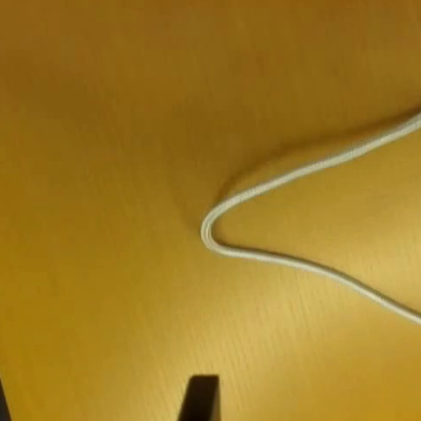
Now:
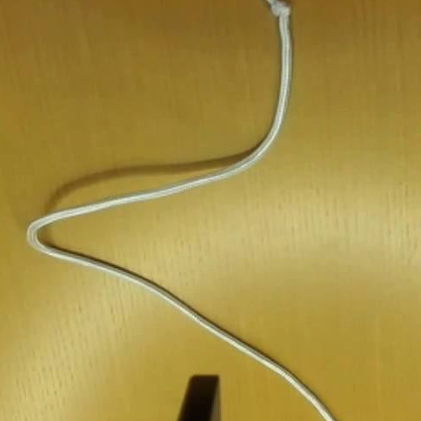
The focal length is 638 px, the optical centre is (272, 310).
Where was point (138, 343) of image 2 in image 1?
[323, 338]
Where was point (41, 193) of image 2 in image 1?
[209, 188]
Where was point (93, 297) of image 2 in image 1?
[270, 293]
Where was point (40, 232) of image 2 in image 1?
[213, 229]
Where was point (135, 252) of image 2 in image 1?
[311, 237]
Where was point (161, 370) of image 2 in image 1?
[350, 365]
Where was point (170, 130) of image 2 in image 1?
[339, 96]
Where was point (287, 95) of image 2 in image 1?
out of view
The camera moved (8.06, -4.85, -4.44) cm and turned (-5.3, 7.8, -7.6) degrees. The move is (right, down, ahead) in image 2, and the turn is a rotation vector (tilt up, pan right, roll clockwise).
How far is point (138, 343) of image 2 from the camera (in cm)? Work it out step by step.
Match in image 1: (323, 338)
Lens distortion: small
Corrected for the turn = (323, 338) rotated by (5.3, -7.8, 7.6) degrees = (236, 280)
Disparity in x = 236 − 138 = 98 px
Pixels from centre = 236 − 272 = -36 px
Depth = (focal length × move right − pixels from centre × move ahead) ÷ disparity = (638 × 8.06 − (-36) × (-4.44)) ÷ 98 = (5142.28 − 159.84) ÷ 98 = 4982.44 ÷ 98 = 50.8 cm
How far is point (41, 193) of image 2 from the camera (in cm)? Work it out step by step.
Match in image 1: (209, 188)
Lens distortion: small
Corrected for the turn = (209, 188) rotated by (5.3, -7.8, 7.6) degrees = (139, 109)
Disparity in x = 139 − 41 = 98 px
Pixels from centre = 139 − 272 = -133 px
Depth = (focal length × move right − pixels from centre × move ahead) ÷ disparity = (638 × 8.06 − (-133) × (-4.44)) ÷ 98 = (5142.28 − 590.52) ÷ 98 = 4551.76 ÷ 98 = 46.4 cm
